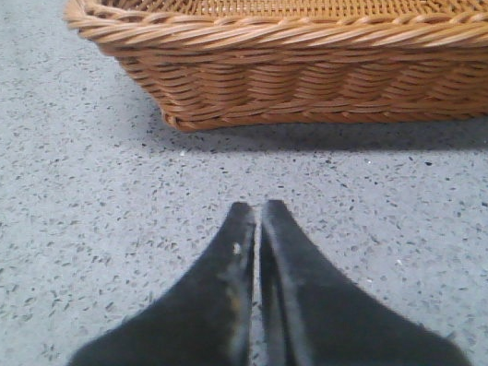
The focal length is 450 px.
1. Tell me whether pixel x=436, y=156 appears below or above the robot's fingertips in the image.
above
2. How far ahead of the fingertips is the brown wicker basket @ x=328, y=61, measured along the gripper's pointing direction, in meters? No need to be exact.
0.08 meters
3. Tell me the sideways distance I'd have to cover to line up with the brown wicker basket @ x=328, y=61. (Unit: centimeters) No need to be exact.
right by 3 centimeters
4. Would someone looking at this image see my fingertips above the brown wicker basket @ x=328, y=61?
no
